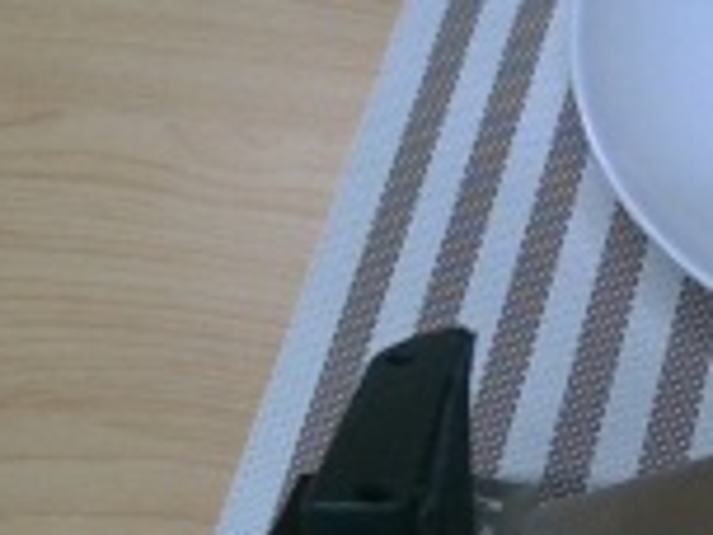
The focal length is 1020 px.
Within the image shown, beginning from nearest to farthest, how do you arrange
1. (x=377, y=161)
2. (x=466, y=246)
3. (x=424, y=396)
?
1. (x=424, y=396)
2. (x=466, y=246)
3. (x=377, y=161)

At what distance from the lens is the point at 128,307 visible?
0.32 metres

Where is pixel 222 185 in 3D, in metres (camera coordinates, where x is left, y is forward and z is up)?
(0.038, 0.321, 0.024)

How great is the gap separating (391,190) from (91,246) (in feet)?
0.32

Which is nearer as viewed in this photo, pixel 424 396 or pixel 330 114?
pixel 424 396

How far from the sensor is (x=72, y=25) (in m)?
0.37

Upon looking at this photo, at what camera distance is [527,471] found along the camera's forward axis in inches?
9.67

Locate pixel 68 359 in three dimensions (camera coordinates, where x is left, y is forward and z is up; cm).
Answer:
(8.2, 31.7, -2.7)

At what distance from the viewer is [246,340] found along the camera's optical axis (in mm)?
295

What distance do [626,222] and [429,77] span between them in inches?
3.11

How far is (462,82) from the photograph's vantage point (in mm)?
301

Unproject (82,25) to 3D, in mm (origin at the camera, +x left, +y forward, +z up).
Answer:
(89, 373, 80)

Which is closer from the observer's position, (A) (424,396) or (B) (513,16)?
(A) (424,396)

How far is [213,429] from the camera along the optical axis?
288 millimetres

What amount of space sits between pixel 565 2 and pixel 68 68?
0.17 m

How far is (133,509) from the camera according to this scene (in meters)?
0.29

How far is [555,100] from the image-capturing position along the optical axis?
0.939 ft

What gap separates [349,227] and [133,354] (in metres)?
0.07

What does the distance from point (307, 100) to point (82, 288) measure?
0.287ft

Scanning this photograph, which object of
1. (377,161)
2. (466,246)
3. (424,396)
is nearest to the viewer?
(424,396)

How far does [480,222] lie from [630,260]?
0.144ft

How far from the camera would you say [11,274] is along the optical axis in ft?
1.11
